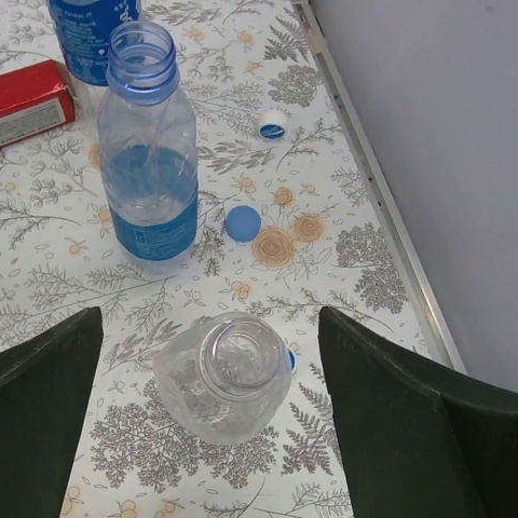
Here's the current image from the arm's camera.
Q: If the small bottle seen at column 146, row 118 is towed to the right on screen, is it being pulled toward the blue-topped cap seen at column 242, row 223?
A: Yes.
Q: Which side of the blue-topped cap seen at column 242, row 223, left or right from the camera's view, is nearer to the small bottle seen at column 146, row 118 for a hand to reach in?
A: Left.
